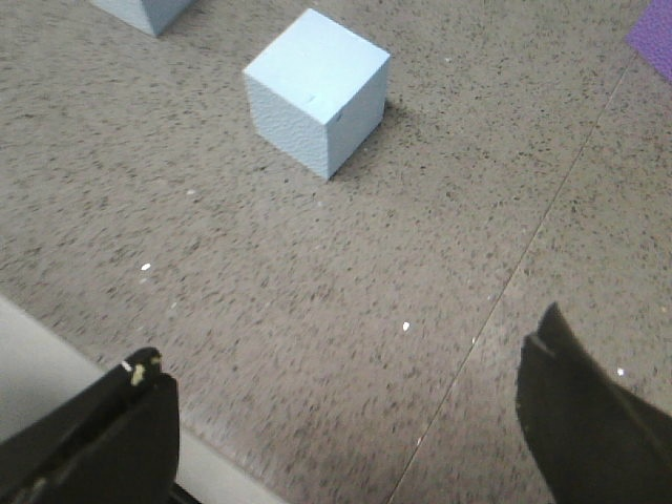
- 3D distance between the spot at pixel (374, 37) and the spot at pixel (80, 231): 24 cm
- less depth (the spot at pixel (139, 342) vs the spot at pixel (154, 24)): the spot at pixel (139, 342)
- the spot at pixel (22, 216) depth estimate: 32 cm
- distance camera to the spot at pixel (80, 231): 31 cm
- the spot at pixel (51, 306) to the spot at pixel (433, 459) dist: 22 cm
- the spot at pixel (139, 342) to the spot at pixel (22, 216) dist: 11 cm
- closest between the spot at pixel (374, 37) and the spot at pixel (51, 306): the spot at pixel (51, 306)
